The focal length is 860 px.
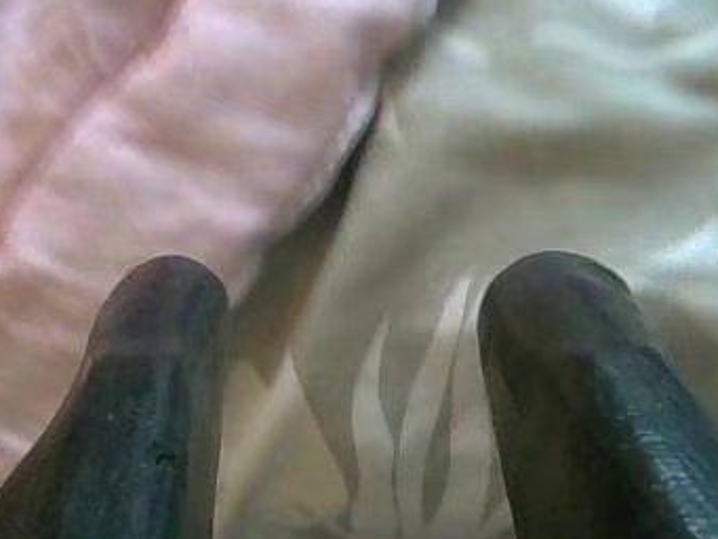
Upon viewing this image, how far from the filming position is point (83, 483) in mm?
60

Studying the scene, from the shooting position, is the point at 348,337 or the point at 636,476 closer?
the point at 636,476

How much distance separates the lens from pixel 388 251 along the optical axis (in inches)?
6.11

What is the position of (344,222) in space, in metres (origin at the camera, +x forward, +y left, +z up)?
(0.155, 0.003, 0.008)

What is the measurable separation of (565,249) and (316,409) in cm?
5.3

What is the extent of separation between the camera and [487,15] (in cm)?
16.9

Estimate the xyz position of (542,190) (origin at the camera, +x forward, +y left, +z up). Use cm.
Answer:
(15.9, -3.3, 1.4)

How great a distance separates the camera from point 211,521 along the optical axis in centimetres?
8.0

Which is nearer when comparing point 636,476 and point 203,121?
point 636,476

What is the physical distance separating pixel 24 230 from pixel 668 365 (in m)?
0.100

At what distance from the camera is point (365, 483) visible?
15.7 cm

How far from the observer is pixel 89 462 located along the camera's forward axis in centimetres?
6.2

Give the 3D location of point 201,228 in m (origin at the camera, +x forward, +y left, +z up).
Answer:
(0.140, 0.027, 0.007)

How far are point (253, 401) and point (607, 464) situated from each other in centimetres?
9.2

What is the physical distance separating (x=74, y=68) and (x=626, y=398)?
109mm

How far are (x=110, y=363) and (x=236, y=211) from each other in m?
0.070

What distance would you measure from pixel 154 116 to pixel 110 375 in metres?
0.077

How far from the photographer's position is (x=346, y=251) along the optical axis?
6.07 inches

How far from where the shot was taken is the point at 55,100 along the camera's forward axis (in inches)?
5.51

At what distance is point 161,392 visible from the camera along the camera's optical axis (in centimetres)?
7.1

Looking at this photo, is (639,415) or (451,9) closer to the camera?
(639,415)
